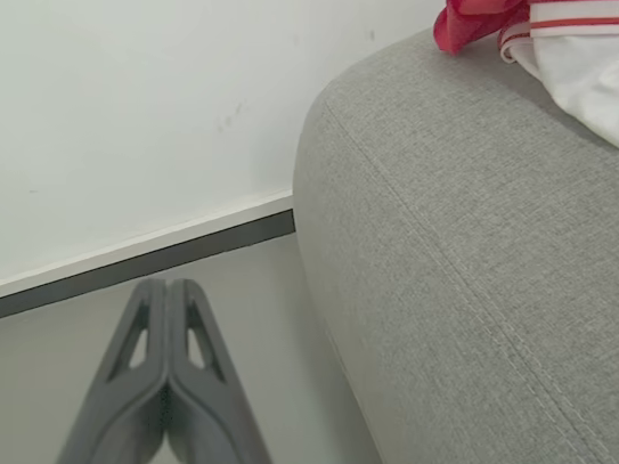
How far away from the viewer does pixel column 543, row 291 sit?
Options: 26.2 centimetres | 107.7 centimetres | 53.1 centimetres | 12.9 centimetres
26.2 centimetres
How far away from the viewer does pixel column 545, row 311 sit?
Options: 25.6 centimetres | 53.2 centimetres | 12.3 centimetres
25.6 centimetres
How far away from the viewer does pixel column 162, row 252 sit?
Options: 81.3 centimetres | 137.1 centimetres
81.3 centimetres
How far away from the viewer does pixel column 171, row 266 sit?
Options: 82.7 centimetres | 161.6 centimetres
82.7 centimetres
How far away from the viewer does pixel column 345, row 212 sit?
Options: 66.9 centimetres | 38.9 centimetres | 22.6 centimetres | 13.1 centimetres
38.9 centimetres
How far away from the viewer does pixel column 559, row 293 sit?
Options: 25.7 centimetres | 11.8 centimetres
25.7 centimetres
